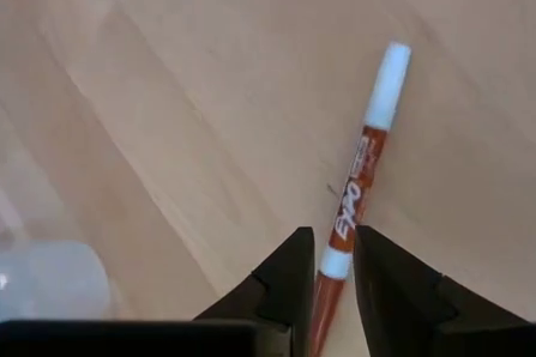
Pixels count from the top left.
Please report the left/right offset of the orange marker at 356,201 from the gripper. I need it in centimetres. The left/right gap between the gripper fingers and the orange marker at 356,201 measures 1.0 centimetres right.
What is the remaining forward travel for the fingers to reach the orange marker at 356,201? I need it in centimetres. To be level with the orange marker at 356,201, the gripper must still advance 3.4 centimetres.
